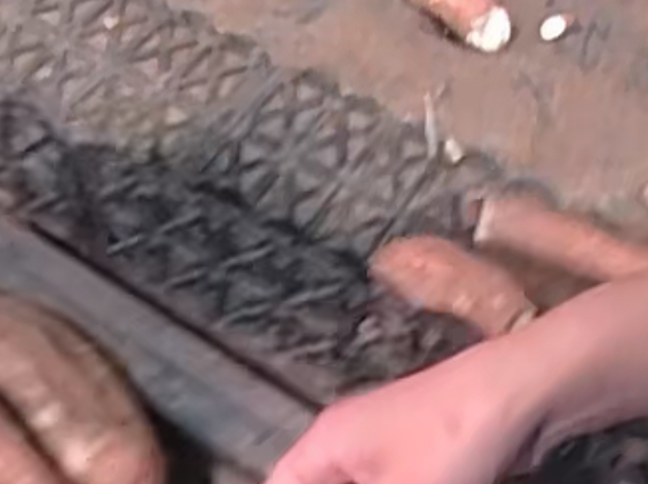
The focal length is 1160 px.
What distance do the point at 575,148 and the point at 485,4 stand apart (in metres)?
0.126

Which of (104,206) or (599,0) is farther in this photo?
(599,0)

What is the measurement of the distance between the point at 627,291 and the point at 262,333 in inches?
11.22

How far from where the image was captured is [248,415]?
2.094 feet

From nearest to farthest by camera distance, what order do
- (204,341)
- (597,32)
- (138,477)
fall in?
1. (138,477)
2. (204,341)
3. (597,32)

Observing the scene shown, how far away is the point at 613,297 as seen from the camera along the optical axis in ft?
1.472

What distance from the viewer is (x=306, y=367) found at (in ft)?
2.205

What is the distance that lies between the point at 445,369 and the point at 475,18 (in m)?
0.429

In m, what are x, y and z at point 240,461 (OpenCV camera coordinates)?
(-0.044, 0.116, 0.637)

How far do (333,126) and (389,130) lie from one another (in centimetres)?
3.8

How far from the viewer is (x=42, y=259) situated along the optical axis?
69.9cm

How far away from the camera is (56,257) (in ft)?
2.304

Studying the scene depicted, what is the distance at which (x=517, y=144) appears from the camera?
77.8cm

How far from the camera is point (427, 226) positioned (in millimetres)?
747

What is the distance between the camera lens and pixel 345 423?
0.455 m

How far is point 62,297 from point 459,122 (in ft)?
0.935

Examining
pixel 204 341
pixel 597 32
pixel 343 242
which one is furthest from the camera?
pixel 597 32

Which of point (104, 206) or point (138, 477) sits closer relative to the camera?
point (138, 477)

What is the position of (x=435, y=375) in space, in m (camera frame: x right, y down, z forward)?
(0.043, 0.051, 0.448)

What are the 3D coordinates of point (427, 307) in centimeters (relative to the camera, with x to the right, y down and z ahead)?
(5.9, 3.7, 66.1)

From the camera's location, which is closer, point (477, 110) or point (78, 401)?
point (78, 401)

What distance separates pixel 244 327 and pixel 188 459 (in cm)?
8.5

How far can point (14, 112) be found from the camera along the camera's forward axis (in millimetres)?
665
